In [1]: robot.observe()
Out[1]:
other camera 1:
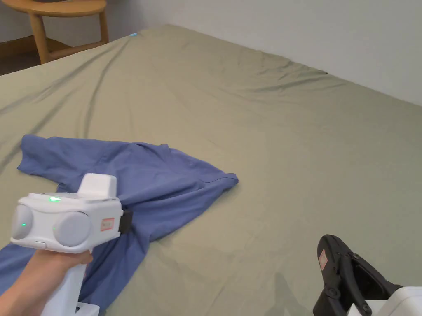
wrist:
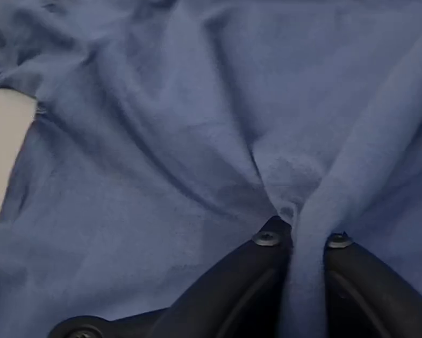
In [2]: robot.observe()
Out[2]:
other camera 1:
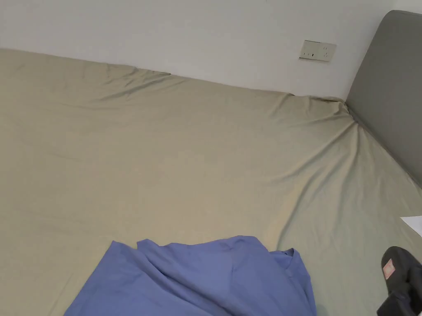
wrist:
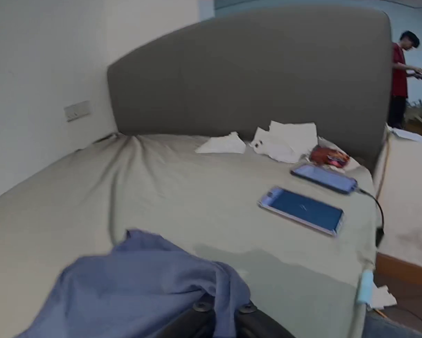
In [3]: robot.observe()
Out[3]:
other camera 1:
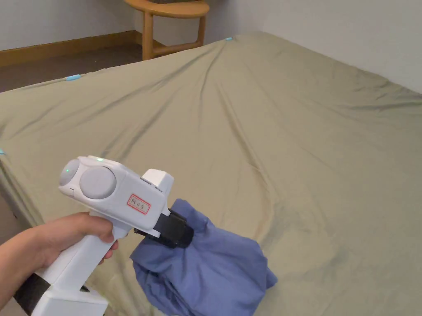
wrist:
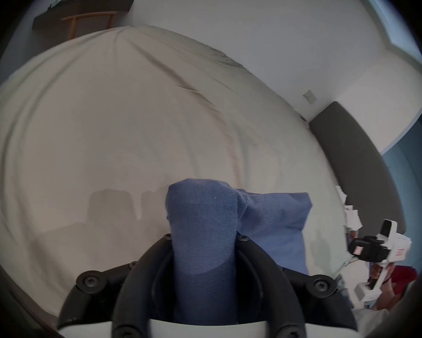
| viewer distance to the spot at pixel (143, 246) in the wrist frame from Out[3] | 110 mm |
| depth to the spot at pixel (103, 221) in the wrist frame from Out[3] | 100 mm |
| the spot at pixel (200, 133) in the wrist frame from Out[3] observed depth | 228 mm |
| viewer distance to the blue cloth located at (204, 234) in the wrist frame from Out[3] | 74 mm |
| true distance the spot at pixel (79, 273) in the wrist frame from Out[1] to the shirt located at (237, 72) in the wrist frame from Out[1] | 132 mm |
